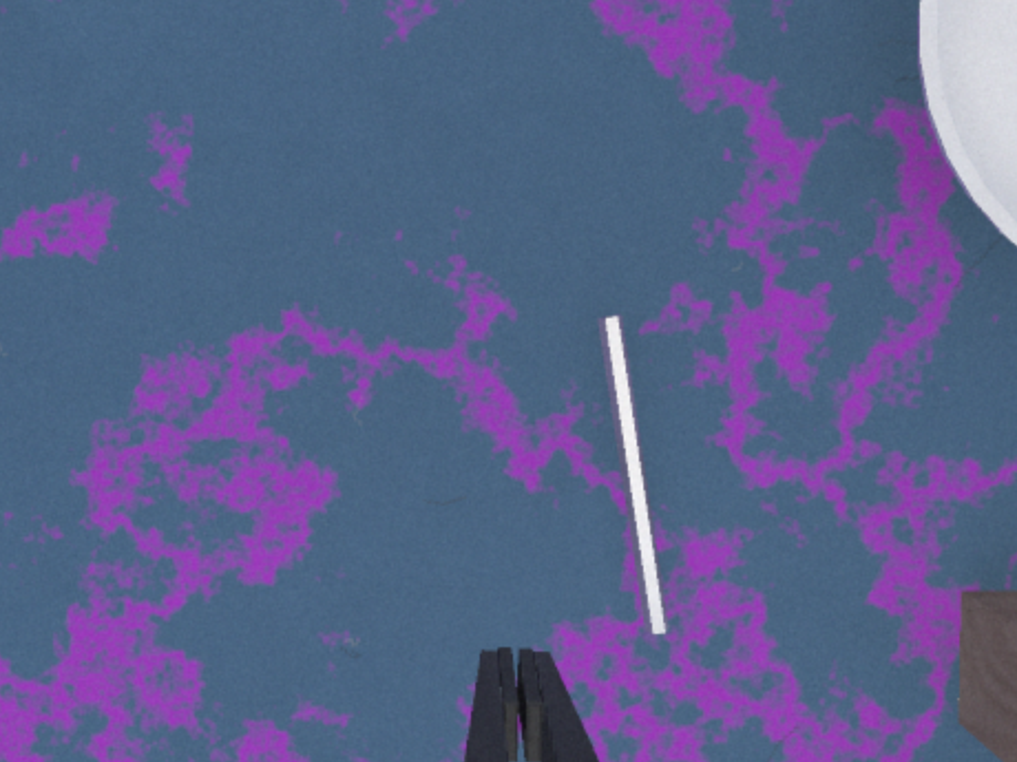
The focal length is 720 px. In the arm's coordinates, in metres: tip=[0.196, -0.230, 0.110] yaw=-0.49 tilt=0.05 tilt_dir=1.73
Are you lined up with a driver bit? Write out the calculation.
Driver bit: pixel (633, 473)
Going straight down, the gripper lands at: (506, 576)
Error right in the image ≈ 0.027 m
Error up in the image ≈ 0.027 m
Image right, in the arm's axes = (cos(yaw), sin(yaw)) = (cos(-0.49), sin(-0.49)) = (0.882, -0.471)
Image up, in the arm's axes = (-sin(yaw), cos(yaw)) = (0.471, 0.882)
Move = error right * image right + error up * image up = 0.027 * (0.882, -0.471) + 0.027 * (0.471, 0.882) = (0.037, 0.011) m
New position = tip + move = (0.196, -0.230) + (0.037, 0.011) = (0.233, -0.219) m
Length of the move = sqrt(0.037^2 + 0.011^2) = 0.039 m
Lined up (within 0.02 m)? 0.039 >= 0.02, so no
